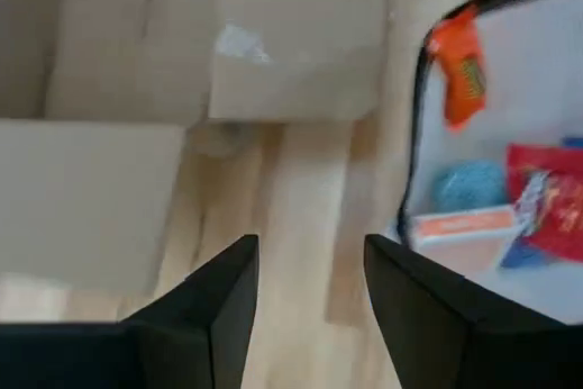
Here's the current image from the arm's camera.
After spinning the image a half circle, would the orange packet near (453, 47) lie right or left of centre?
Left.
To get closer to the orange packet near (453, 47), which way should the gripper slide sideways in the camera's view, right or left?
Right.
